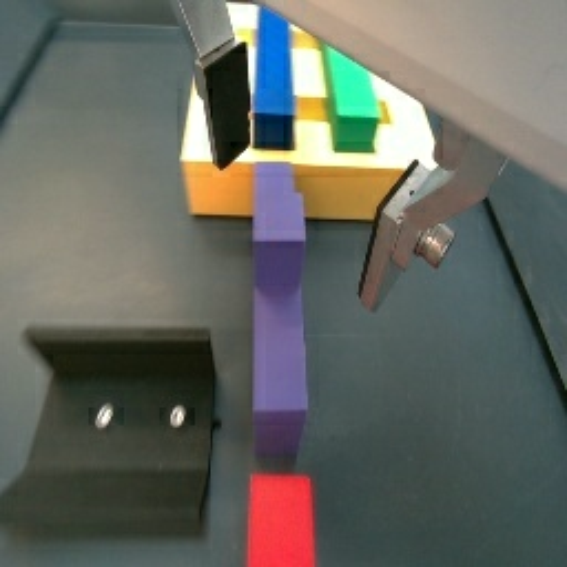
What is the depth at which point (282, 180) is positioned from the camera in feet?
0.886

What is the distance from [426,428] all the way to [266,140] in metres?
0.217

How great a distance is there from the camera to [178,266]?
1.020ft

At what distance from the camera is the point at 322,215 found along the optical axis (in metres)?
0.339

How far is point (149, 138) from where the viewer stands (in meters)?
0.388

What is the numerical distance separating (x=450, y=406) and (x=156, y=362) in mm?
223

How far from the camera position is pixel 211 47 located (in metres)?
0.149

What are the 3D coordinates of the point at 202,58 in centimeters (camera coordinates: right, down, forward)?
(-3.2, -7.3, 14.8)

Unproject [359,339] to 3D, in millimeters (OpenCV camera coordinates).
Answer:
(69, 36, 288)

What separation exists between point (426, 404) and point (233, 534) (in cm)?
15.9

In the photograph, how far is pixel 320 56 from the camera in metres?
0.381

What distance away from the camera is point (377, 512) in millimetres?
230

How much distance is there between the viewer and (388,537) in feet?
0.734

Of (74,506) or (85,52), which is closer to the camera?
(74,506)

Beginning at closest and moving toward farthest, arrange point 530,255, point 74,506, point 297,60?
point 74,506, point 530,255, point 297,60

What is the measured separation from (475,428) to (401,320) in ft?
0.269

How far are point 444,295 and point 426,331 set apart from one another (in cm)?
3.7

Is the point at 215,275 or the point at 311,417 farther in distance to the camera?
the point at 215,275

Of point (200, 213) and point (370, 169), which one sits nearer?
point (370, 169)

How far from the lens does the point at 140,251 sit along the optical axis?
31.6 centimetres

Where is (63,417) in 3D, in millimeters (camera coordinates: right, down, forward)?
(-150, 71, 239)

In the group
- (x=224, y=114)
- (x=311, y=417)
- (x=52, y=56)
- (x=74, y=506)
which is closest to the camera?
(x=224, y=114)

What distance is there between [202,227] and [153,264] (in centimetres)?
5.3
